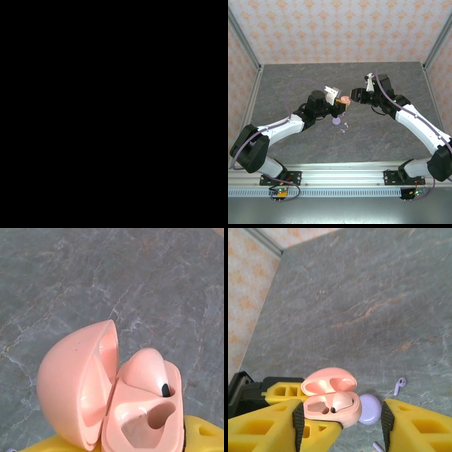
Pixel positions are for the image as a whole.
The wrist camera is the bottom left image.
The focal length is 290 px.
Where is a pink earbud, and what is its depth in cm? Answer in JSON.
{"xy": [148, 370], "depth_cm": 8.6}
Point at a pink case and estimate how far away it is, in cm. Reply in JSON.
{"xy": [127, 434], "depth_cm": 7.5}
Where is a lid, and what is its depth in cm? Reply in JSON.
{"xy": [77, 383], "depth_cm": 6.4}
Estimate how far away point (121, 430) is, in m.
0.073
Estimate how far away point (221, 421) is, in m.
0.324
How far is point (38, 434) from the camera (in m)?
0.244
